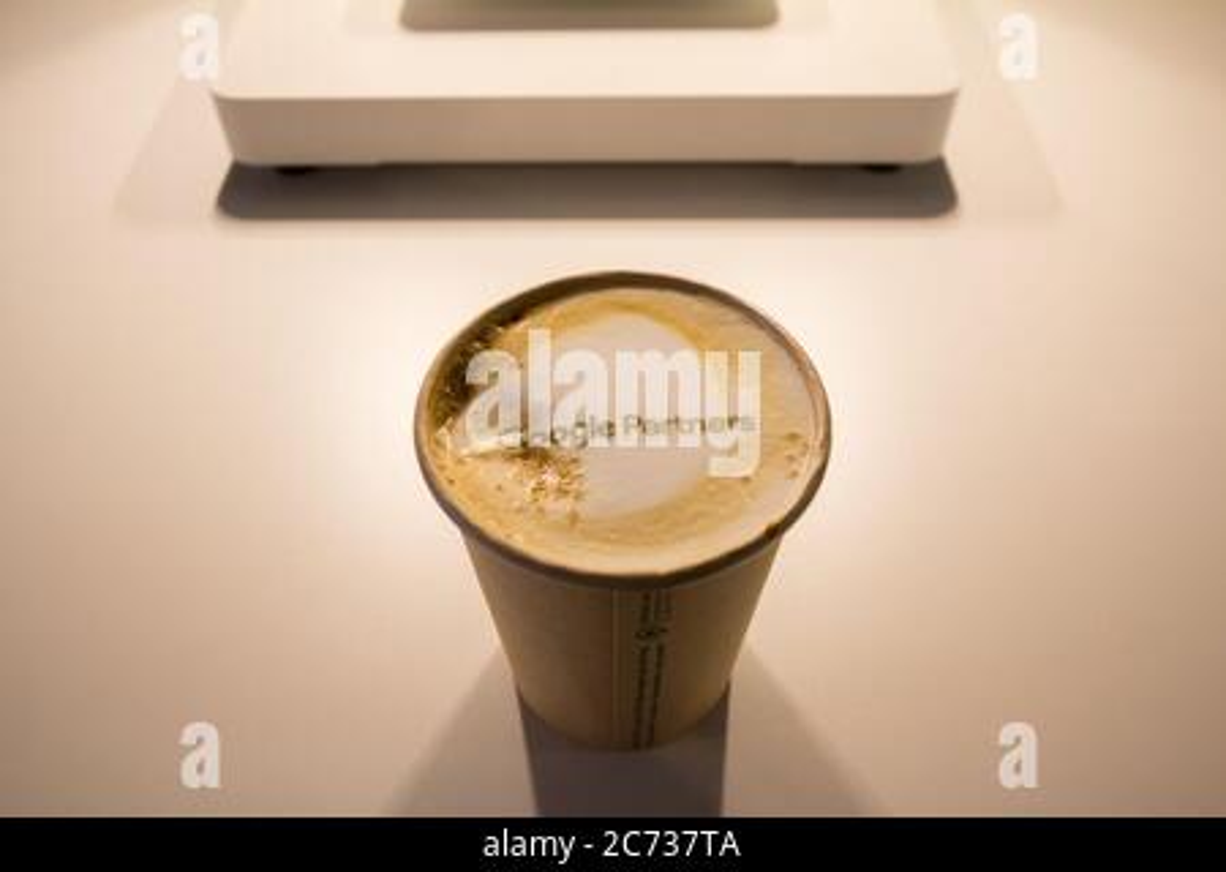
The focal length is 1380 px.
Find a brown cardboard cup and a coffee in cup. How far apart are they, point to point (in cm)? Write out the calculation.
Brown cardboard cup: at (617, 617), depth ~ 28.1 cm
Coffee in cup: at (622, 486), depth ~ 28.4 cm
Gap in the image plane ~ 2.7 cm
Depth gap = 28.4 - 28.1 = 0.3 cm
Distance = sqrt(gap in the image plane**2 + depth gap**2) = sqrt(2.7**2 + 0.3**2) = 2.7 cm
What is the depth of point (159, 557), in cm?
39.6
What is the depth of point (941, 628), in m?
0.382
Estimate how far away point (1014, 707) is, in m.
0.365
